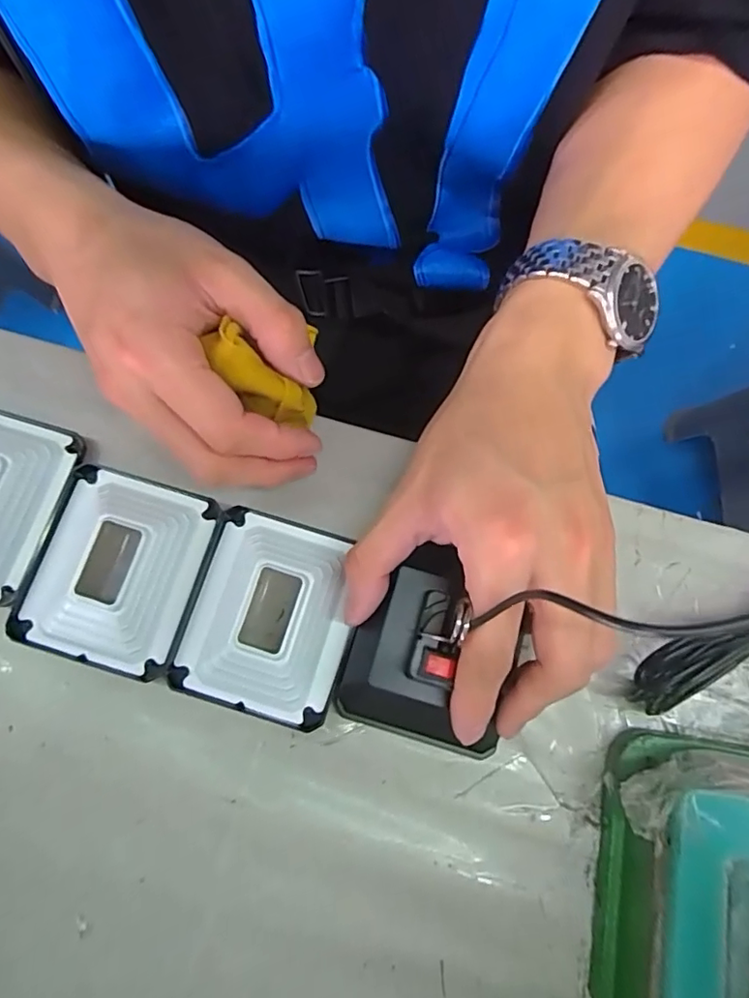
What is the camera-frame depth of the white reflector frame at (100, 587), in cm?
23.7
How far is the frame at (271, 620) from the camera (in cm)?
23.6
